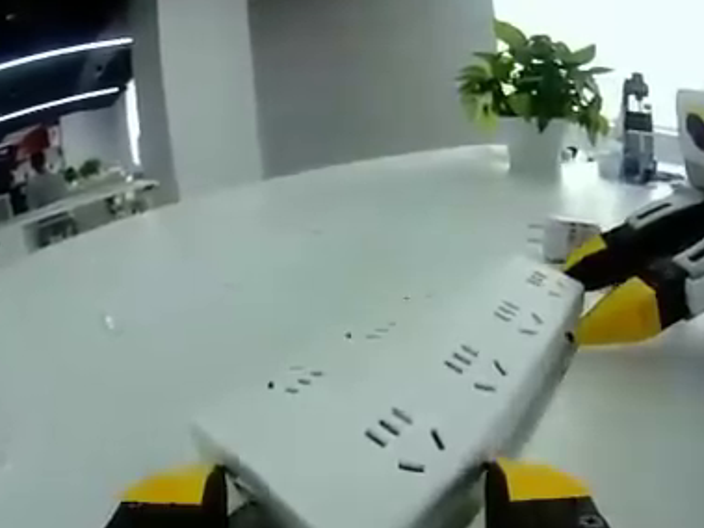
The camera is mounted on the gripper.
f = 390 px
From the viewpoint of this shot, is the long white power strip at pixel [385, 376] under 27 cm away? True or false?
true
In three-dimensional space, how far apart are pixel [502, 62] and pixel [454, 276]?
73.9 cm
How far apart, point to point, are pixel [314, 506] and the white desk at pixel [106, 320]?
27.1 cm
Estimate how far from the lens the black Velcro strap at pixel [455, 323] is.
black Velcro strap not found
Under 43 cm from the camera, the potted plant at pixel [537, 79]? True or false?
false
